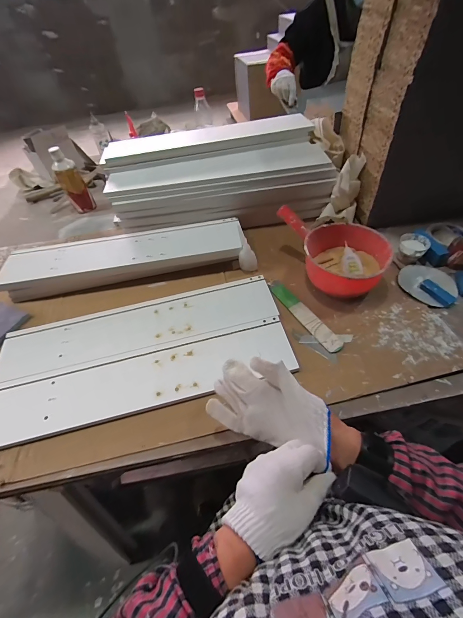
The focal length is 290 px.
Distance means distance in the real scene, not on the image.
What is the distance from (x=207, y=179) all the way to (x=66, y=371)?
624mm

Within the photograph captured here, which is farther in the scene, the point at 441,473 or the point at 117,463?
the point at 117,463

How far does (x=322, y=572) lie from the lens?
22.3cm

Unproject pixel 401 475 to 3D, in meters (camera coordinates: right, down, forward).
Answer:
(0.183, 0.177, 0.309)

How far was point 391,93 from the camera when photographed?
1.803 feet

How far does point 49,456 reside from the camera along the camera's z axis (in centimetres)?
47.1

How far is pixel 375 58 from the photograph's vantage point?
0.574 metres

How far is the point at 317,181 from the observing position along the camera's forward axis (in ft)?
2.437

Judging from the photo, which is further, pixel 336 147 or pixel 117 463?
pixel 336 147

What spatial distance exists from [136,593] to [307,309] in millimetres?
481

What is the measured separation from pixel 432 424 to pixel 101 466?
772 millimetres

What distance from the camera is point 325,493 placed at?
311 mm

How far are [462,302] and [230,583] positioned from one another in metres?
0.634

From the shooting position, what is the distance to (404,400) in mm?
471

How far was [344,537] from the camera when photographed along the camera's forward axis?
10.01 inches

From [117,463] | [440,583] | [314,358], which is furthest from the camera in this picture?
[314,358]

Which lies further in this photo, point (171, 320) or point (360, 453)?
point (171, 320)

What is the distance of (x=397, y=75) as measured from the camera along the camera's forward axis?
1.735 ft

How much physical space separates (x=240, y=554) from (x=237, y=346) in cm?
31.6

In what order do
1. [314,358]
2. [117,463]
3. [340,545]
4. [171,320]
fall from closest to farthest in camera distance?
[340,545]
[117,463]
[314,358]
[171,320]

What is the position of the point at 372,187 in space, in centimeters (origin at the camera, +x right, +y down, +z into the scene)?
(34.8, -30.0, 68.7)

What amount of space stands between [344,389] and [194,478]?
0.822 metres

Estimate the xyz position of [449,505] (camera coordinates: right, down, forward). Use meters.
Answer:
(0.218, 0.195, 0.289)
